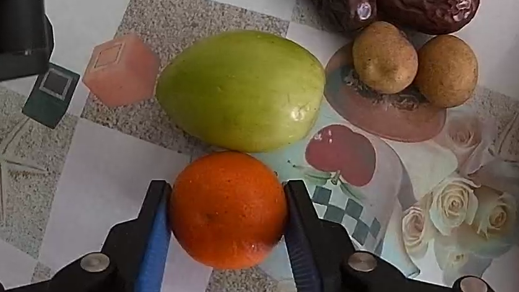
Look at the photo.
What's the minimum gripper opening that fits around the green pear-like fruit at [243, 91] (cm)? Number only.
4.9
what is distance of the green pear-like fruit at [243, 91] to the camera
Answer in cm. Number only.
10.6
